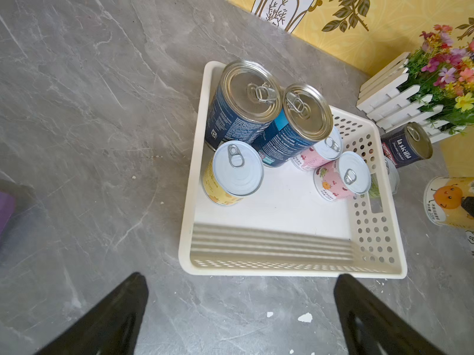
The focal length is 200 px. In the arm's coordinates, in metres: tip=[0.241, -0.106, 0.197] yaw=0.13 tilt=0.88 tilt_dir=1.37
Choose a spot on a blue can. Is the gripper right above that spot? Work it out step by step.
Blue can: pixel (245, 106)
Spot straight below the gripper: (194, 266)
Gap right in the picture ≈ 0.043 m
Gap up in the picture ≈ 0.168 m
Picture right, in the arm's axes = (cos(yaw), sin(yaw)) = (cos(0.13), sin(0.13)) = (0.992, 0.130)
Picture up, in the arm's axes = (-sin(yaw), cos(yaw)) = (-0.130, 0.992)
Move = gap right * picture right + gap up * picture up = 0.043 * (0.992, 0.130) + 0.168 * (-0.130, 0.992) = (0.021, 0.172) m
Target = tip + move = (0.241, -0.106) + (0.021, 0.172) = (0.262, 0.066) m
Length of the move = sqrt(0.021^2 + 0.172^2) = 0.173 m
Lined up (within 0.02 m)? 0.173 >= 0.02, so no
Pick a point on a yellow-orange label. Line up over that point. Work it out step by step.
Yellow-orange label: pixel (221, 197)
Spot straight below the gripper: (194, 266)
Gap right in the picture ≈ 0.041 m
Gap up in the picture ≈ 0.078 m
Picture right, in the arm's axes = (cos(yaw), sin(yaw)) = (cos(0.13), sin(0.13)) = (0.992, 0.130)
Picture up, in the arm's axes = (-sin(yaw), cos(yaw)) = (-0.130, 0.992)
Move = gap right * picture right + gap up * picture up = 0.041 * (0.992, 0.130) + 0.078 * (-0.130, 0.992) = (0.031, 0.083) m
Target = tip + move = (0.241, -0.106) + (0.031, 0.083) = (0.272, -0.023) m
Length of the move = sqrt(0.031^2 + 0.083^2) = 0.089 m
Lined up before moving (within 0.02 m)? 0.089 >= 0.02, so no
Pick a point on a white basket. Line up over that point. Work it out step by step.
White basket: pixel (284, 233)
Spot straight below the gripper: (194, 266)
Gap right in the picture ≈ 0.162 m
Gap up in the picture ≈ 0.038 m
Picture right, in the arm's axes = (cos(yaw), sin(yaw)) = (cos(0.13), sin(0.13)) = (0.992, 0.130)
Picture up, in the arm's axes = (-sin(yaw), cos(yaw)) = (-0.130, 0.992)
Move = gap right * picture right + gap up * picture up = 0.162 * (0.992, 0.130) + 0.038 * (-0.130, 0.992) = (0.156, 0.059) m
Target = tip + move = (0.241, -0.106) + (0.156, 0.059) = (0.397, -0.047) m
Length of the move = sqrt(0.156^2 + 0.059^2) = 0.167 m
Lined up before moving (within 0.02 m)? 0.167 >= 0.02, so no
